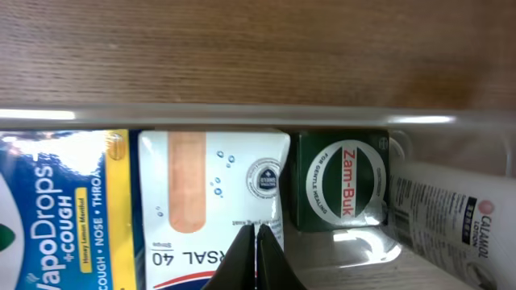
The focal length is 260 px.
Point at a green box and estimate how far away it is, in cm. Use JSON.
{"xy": [341, 157], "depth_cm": 16.2}
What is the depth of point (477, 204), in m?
0.123
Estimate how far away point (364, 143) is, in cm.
16.4
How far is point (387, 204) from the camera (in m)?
0.172
